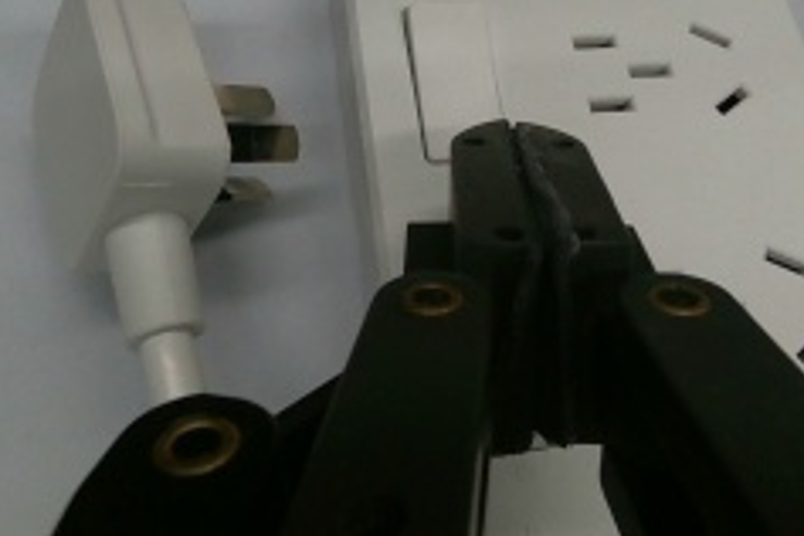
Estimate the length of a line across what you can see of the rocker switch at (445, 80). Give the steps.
Actual size ≈ 1.3 cm
Edge pixels: (416, 85), (493, 72)
Size in the image = √((493 − 416)² + (85 − 72)²) = 78 px
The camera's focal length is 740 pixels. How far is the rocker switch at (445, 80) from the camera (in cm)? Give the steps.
Distance from the camera = focal length × actual size / size in the image = 740 × 1.3 / 78 = 12.3 cm
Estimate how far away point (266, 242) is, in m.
0.131
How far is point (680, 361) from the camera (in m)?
0.065
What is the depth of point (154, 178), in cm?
9.9
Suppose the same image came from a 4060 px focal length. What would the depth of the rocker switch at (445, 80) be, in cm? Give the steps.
Distance from the camera = focal length × actual size / size in the image = 4060 × 1.3 / 78 = 67.7 cm
